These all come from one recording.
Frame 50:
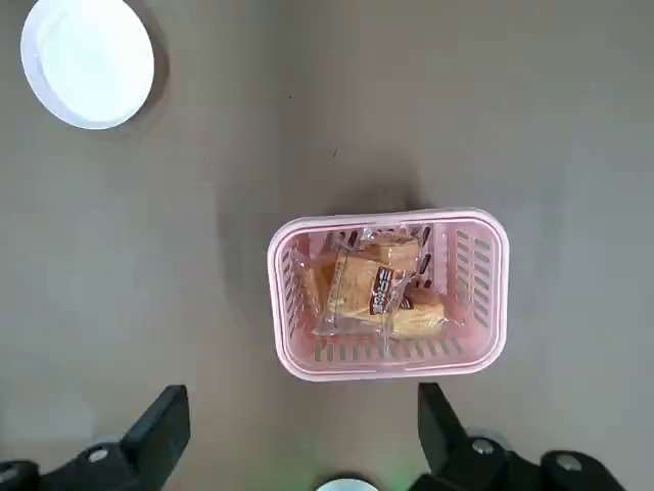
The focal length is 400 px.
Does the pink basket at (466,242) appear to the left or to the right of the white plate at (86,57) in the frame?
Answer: Right
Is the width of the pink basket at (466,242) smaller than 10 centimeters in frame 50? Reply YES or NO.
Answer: NO
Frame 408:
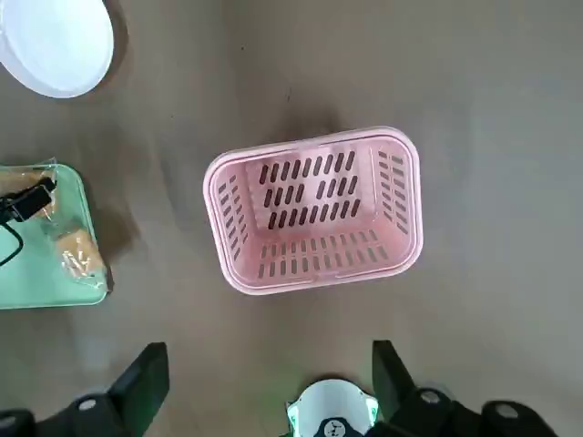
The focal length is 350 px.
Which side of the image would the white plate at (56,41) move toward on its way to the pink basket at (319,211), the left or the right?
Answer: Right
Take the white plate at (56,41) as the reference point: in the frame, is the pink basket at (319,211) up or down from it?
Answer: Down
